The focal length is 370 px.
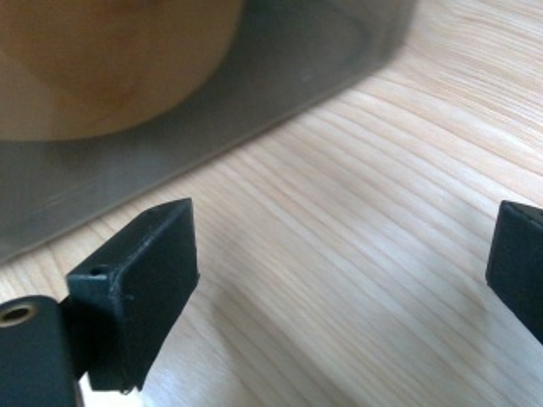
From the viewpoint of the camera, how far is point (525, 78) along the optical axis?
13.7 centimetres

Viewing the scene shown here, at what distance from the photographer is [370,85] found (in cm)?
14.6

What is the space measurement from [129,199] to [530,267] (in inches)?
4.78

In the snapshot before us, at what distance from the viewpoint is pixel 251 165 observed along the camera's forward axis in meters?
0.135

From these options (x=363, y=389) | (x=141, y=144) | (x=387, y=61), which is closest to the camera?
(x=363, y=389)

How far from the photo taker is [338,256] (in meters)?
0.113

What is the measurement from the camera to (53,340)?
0.055m

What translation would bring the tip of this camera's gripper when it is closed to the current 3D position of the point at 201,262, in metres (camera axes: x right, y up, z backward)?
(-0.041, -0.012, -0.008)

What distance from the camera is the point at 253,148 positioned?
138 mm

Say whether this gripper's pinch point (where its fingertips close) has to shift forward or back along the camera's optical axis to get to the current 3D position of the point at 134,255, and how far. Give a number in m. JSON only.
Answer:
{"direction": "back", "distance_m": 0.043}

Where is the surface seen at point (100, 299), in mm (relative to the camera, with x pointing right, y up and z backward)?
(-28, -16, -63)

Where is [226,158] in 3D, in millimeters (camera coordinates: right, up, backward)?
(-16, 17, -138)

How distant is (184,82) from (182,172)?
0.039 metres

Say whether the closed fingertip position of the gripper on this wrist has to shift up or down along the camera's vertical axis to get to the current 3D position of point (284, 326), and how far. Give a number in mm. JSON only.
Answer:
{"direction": "down", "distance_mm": 29}

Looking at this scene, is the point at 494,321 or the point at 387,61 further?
the point at 387,61

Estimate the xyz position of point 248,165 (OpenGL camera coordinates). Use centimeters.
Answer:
(-0.8, 1.4, -13.5)

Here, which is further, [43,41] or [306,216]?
[306,216]

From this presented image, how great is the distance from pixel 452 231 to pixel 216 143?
3.35 inches

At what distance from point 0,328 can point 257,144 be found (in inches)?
3.79

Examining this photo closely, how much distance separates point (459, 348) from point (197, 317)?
0.074 meters

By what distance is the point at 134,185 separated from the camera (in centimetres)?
13.0

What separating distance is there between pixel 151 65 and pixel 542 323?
108 millimetres

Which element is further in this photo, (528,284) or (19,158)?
(19,158)

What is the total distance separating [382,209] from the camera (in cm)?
11.9

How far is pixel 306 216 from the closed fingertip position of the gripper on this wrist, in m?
0.013

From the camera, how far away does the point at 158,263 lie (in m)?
0.076

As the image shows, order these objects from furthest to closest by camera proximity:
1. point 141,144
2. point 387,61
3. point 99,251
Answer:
point 387,61 > point 141,144 > point 99,251
